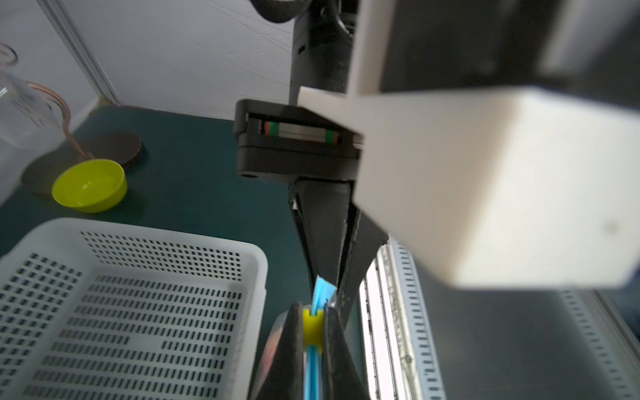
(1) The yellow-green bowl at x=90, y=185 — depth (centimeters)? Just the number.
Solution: 47.1
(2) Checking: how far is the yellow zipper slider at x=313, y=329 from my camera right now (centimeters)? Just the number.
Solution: 8.9
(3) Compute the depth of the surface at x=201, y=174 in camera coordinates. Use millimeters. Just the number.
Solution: 547
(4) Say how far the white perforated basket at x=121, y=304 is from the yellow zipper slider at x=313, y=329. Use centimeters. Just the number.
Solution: 44.6
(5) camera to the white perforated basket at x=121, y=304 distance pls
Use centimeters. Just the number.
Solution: 37.1
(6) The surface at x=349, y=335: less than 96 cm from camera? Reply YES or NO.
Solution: YES
